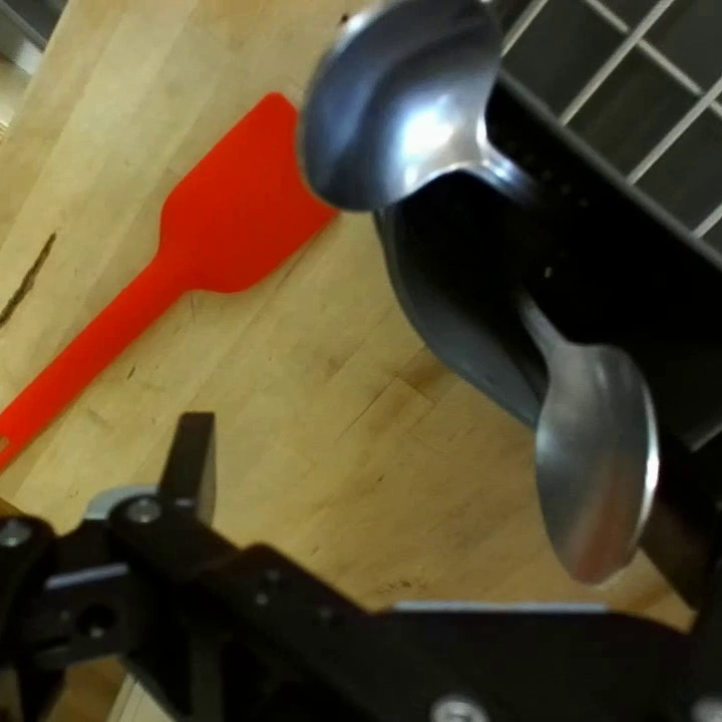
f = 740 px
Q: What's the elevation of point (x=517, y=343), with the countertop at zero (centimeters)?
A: Approx. 13.3 cm
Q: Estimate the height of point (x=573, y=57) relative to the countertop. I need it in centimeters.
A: Approx. 4.4 cm
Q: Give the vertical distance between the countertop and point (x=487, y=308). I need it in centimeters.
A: Approx. 12.9 cm
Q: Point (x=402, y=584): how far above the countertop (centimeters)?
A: Approx. 0.0 cm
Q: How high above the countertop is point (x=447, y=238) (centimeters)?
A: Approx. 12.9 cm
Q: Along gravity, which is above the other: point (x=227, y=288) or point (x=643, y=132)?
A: Point (x=643, y=132)
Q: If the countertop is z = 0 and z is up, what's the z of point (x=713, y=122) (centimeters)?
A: Approx. 4.5 cm
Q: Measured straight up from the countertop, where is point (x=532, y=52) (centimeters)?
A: Approx. 4.4 cm
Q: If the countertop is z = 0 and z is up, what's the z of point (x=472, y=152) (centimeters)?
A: Approx. 15.2 cm
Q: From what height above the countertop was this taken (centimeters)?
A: Approx. 31.2 cm
